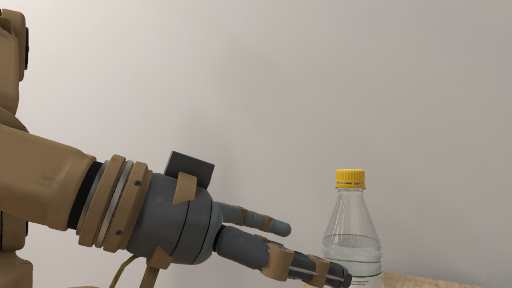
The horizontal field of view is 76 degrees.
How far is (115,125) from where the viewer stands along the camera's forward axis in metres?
1.147

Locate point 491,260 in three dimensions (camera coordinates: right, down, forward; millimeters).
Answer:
(441, 218, 619)

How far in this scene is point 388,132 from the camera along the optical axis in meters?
0.713

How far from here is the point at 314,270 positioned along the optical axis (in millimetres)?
200

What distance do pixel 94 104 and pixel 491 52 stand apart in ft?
3.891

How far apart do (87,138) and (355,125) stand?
0.970m

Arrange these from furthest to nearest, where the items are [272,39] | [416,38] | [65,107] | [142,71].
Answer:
1. [65,107]
2. [142,71]
3. [272,39]
4. [416,38]

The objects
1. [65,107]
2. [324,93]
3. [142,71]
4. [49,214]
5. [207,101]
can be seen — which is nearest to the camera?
[49,214]

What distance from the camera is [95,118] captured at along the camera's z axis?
1.201 metres

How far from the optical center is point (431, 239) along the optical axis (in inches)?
26.32

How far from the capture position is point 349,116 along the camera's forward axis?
75.5 centimetres

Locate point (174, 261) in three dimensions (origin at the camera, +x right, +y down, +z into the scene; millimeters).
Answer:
(-51, 73, 206)

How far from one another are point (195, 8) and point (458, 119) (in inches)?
29.79

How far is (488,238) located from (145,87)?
98.8 cm

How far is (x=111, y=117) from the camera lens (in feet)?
3.800

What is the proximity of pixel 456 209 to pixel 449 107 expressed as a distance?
0.661ft

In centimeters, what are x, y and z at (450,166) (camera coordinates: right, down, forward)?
(38.5, 4.5, 65.6)

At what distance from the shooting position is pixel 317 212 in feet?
2.579

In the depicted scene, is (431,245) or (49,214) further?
(431,245)

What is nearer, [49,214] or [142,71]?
[49,214]

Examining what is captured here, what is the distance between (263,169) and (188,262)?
0.659 meters

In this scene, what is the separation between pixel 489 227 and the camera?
0.622 metres

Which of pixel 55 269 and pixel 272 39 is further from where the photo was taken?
pixel 55 269
